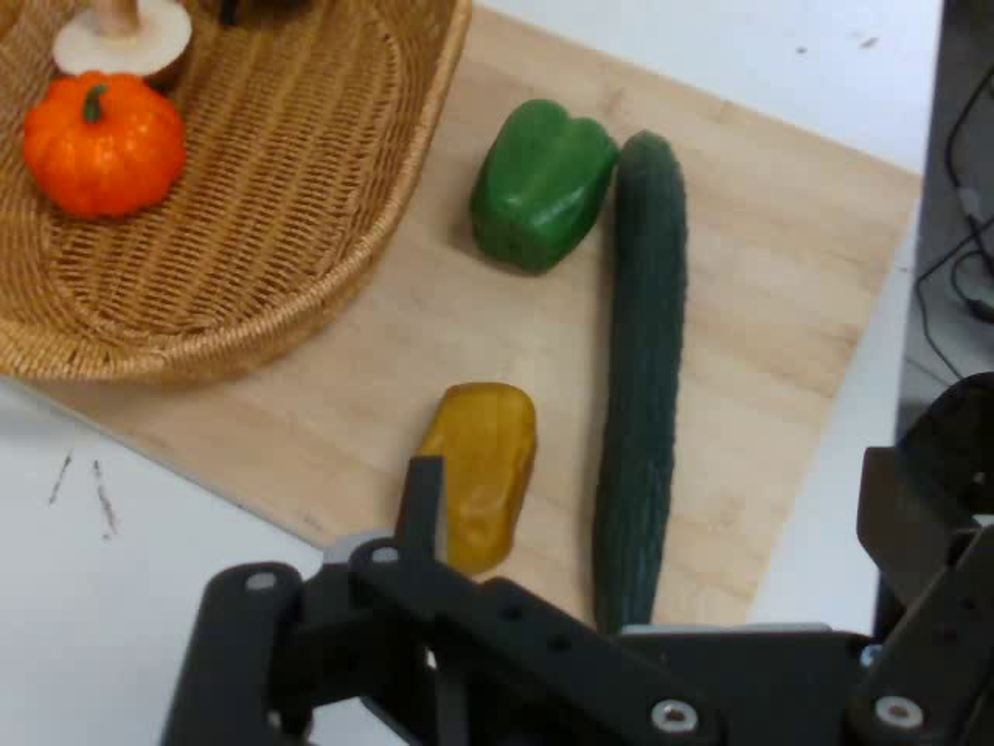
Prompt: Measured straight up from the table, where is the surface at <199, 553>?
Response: 0 cm.

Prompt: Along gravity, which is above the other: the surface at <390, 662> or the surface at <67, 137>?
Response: The surface at <390, 662>.

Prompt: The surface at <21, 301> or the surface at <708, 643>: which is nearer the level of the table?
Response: The surface at <21, 301>.

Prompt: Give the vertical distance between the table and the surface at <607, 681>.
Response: 35 cm.

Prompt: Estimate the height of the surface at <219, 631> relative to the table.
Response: 33 cm.

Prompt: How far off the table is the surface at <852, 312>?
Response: 0 cm.

